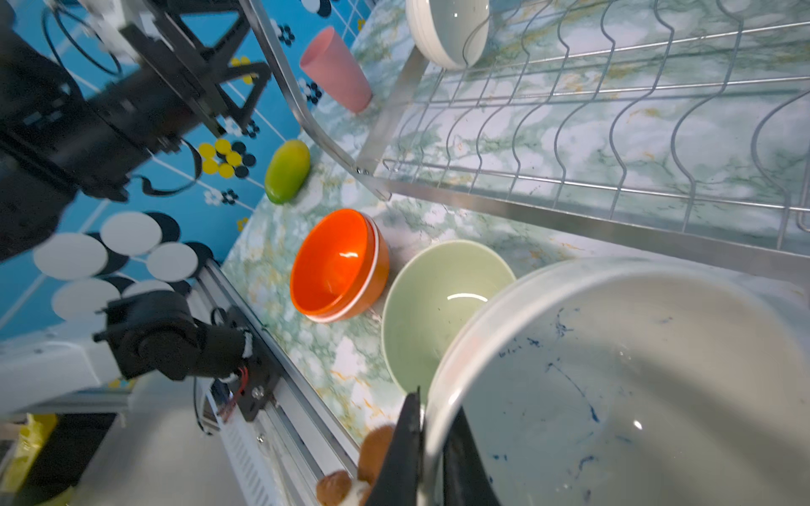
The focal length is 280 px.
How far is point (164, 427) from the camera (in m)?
0.445
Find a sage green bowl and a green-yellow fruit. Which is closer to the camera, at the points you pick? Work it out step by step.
Sage green bowl: at (433, 307), depth ~ 26.3 cm
Green-yellow fruit: at (287, 171), depth ~ 50.0 cm
Compare the depths: 26.3 < 50.0
Closer: sage green bowl
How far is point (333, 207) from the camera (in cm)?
44.7
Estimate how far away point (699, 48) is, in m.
0.245
